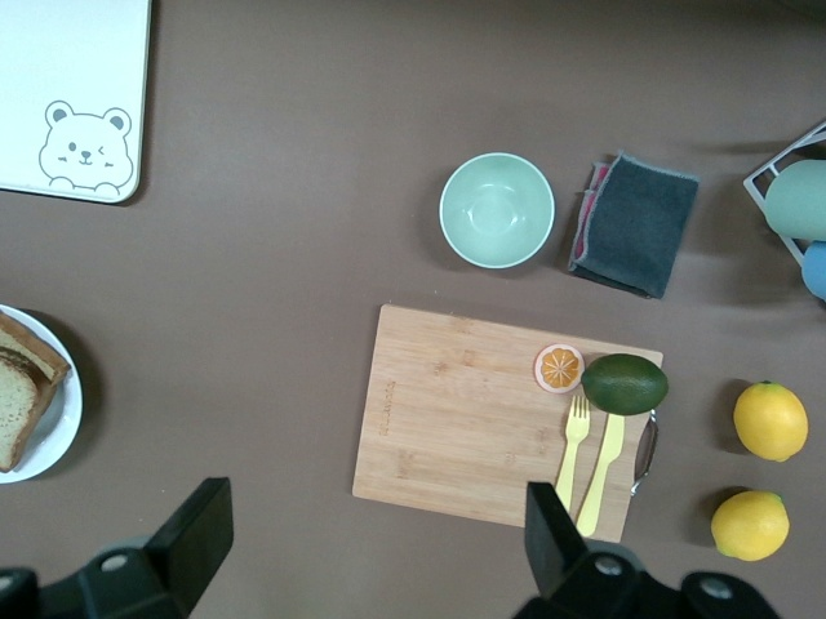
[request] Compared with the jaws, is the cutting board at pixel (444, 431) on the left or the right? Reply in plain English.
[reply] The lateral correction needed for the cutting board at pixel (444, 431) is to the right.
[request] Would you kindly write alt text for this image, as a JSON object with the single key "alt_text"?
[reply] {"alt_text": "Overhead view of a wooden cutting board with yellow cutlery, a citrus slice and a green fruit, near a mint-green bowl, a folded cloth, two lemons and a plate of bread."}
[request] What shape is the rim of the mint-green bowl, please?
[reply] Round, like a circle
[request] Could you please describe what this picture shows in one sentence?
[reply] Seen from above, a grey-brown surface holds a wooden cutting board with a citrus slice, a dark green fruit and yellow cutlery, surrounded by a mint-green bowl, a folded cloth, two lemons, a plate of bread and a white item with a bear drawing, with black gripper parts at the bottom edge.
